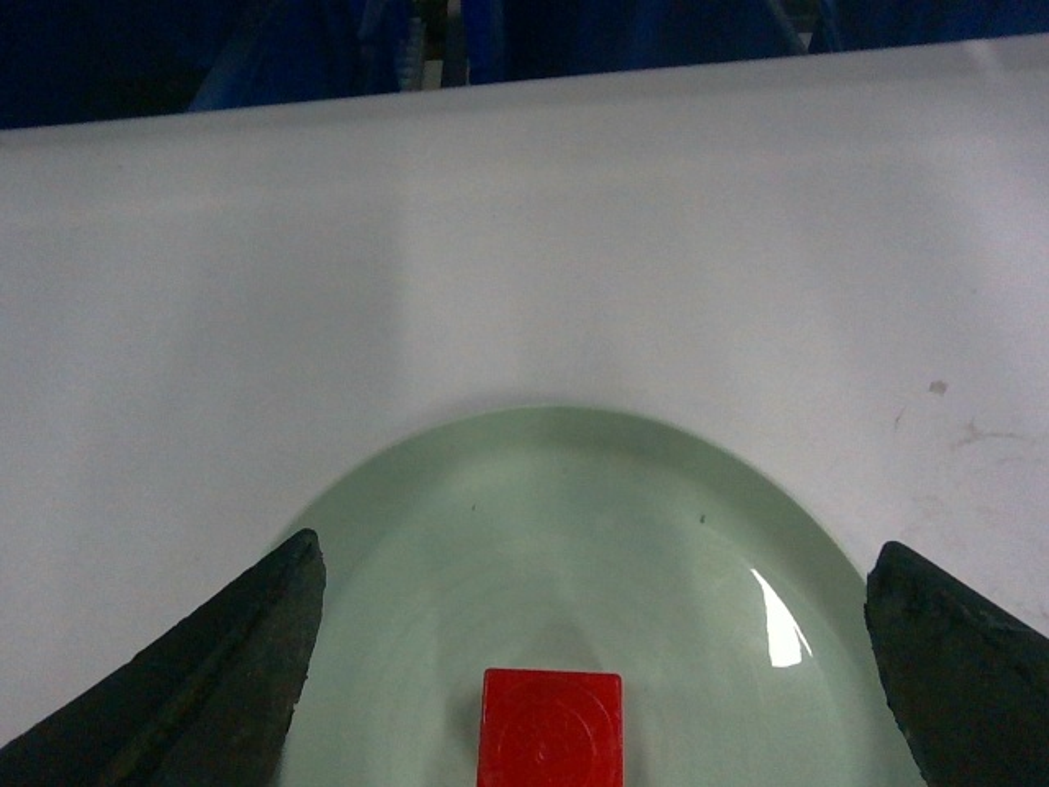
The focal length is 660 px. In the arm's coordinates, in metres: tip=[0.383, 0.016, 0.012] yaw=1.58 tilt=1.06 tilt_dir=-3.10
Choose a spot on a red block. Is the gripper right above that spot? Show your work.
Red block: at (551, 725)
Going straight down, the gripper lands at: (588, 660)
Offset right in the image ~ -0.009 m
Offset up in the image ~ -0.019 m
Image right, in the arm's axes = (cos(yaw), sin(yaw)) = (cos(1.58), sin(1.58)) = (-0.009, 1.000)
Image up, in the arm's axes = (-sin(yaw), cos(yaw)) = (-1.000, -0.009)
Move = offset right * image right + offset up * image up = -0.009 * (-0.009, 1.000) + (-0.019) * (-1.000, -0.009) = (0.019, -0.009) m
Goal = tip + move = (0.383, 0.016) + (0.019, -0.009) = (0.402, 0.007) m
Length of the move = sqrt(0.019**2 + (-0.009)**2) = 0.021 m
Lined up (within 0.02 m)? 0.021 >= 0.02, so no
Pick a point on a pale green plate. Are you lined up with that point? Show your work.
Pale green plate: at (541, 476)
Going straight down, the gripper lands at: (588, 660)
Offset right in the image ~ -0.014 m
Offset up in the image ~ 0.053 m
Image right, in the arm's axes = (cos(yaw), sin(yaw)) = (cos(1.58), sin(1.58)) = (-0.009, 1.000)
Image up, in the arm's axes = (-sin(yaw), cos(yaw)) = (-1.000, -0.009)
Move = offset right * image right + offset up * image up = -0.014 * (-0.009, 1.000) + 0.053 * (-1.000, -0.009) = (-0.053, -0.014) m
Goal = tip + move = (0.383, 0.016) + (-0.053, -0.014) = (0.330, 0.002) m
Length of the move = sqrt((-0.053)**2 + (-0.014)**2) = 0.055 m
Lined up (within 0.02 m)? 0.055 >= 0.02, so no
